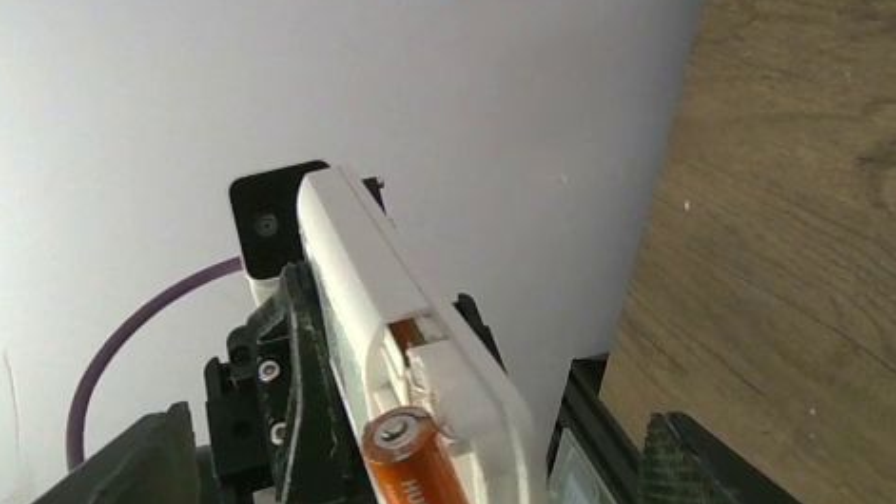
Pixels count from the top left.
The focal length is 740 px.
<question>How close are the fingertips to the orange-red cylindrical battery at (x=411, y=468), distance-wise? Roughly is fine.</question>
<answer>approximately 6 mm</answer>
